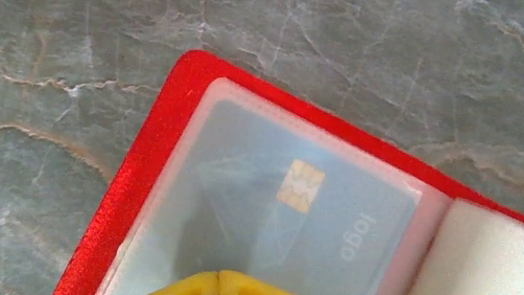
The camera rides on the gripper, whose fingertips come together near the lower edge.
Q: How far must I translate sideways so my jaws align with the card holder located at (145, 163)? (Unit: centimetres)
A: Estimate: 2.0 cm to the left.
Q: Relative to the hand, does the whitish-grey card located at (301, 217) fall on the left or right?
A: The answer is right.
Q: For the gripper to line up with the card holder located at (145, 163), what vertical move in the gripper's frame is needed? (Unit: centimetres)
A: You need 2.1 cm up.
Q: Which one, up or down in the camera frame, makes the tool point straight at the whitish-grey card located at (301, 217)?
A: Up, in the camera frame.
